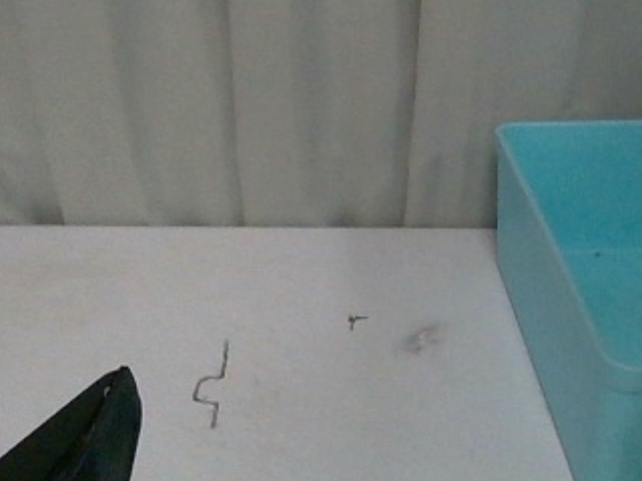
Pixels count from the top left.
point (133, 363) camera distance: 49.1 cm
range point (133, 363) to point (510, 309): 24.0 cm
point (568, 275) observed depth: 38.0 cm
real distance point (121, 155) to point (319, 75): 15.5 cm
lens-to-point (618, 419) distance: 34.4 cm
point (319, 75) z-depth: 52.8 cm
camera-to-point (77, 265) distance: 58.2 cm
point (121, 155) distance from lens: 57.3 cm
